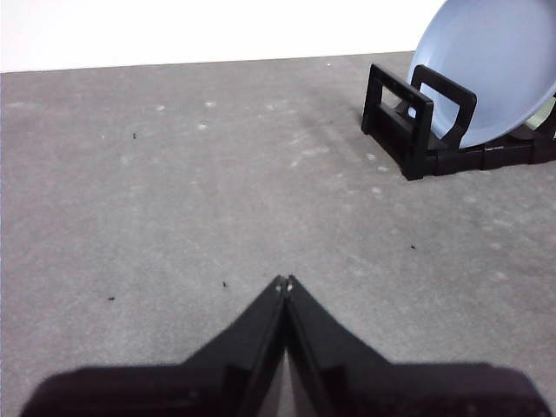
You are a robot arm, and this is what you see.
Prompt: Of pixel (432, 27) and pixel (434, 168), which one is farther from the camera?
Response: pixel (432, 27)

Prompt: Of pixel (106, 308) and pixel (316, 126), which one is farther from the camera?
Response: pixel (316, 126)

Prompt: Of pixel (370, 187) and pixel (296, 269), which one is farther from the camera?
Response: pixel (370, 187)

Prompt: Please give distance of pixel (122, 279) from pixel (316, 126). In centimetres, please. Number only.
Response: 29.8

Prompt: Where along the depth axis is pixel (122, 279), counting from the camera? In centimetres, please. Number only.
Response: 27.0

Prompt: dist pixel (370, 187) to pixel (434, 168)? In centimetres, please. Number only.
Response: 7.0

